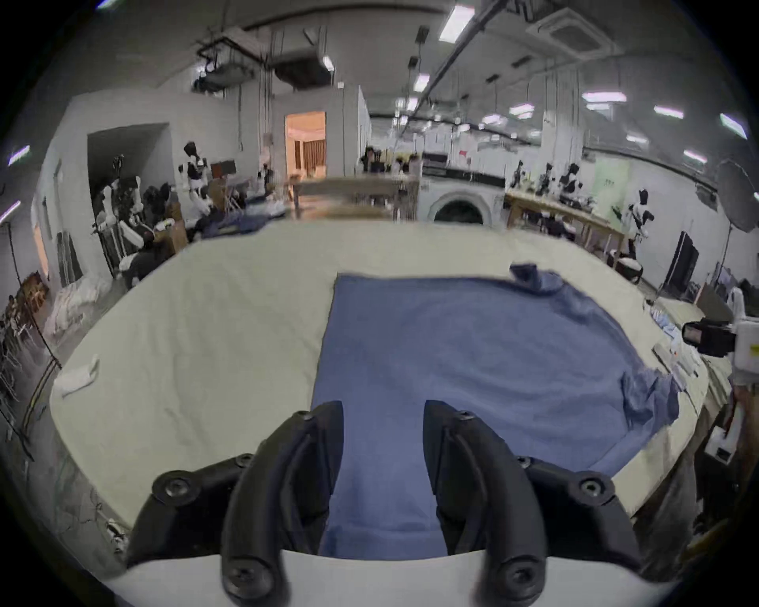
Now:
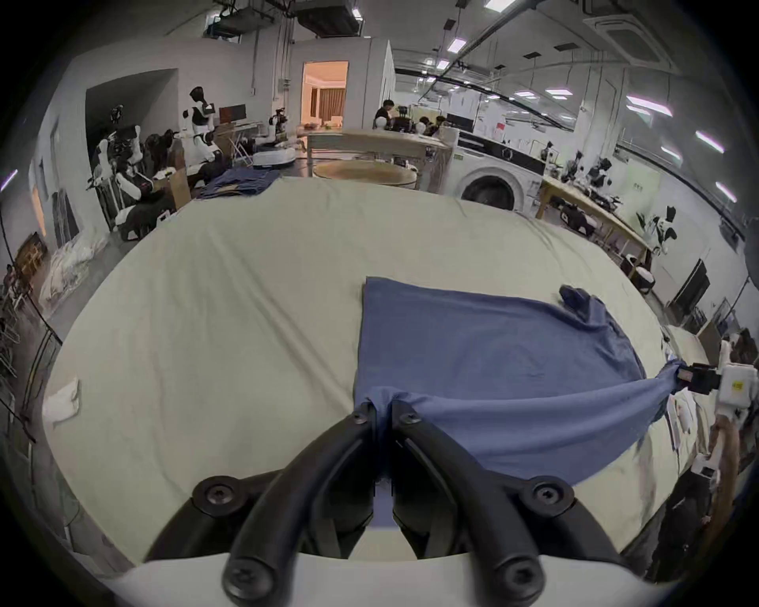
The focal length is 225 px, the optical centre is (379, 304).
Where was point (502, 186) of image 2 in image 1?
[470, 209]
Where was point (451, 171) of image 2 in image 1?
[420, 202]
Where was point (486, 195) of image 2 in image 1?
[458, 220]
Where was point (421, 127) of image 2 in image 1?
[395, 167]
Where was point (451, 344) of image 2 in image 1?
[404, 305]
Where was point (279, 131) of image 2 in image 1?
[267, 184]
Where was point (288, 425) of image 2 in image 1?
[276, 359]
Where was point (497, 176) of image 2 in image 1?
[464, 199]
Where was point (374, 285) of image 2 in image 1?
[343, 278]
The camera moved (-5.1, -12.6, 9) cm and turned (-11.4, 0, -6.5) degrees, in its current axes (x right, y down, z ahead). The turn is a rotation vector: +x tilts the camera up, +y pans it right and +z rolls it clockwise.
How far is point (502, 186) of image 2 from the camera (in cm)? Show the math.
Same point in image 1: (470, 209)
Lens distortion: too large to triangulate
Depth by eye ≈ 108.5 cm
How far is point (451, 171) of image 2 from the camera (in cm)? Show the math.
Same point in image 1: (420, 202)
Lens distortion: too large to triangulate
Depth by eye ≈ 106.0 cm
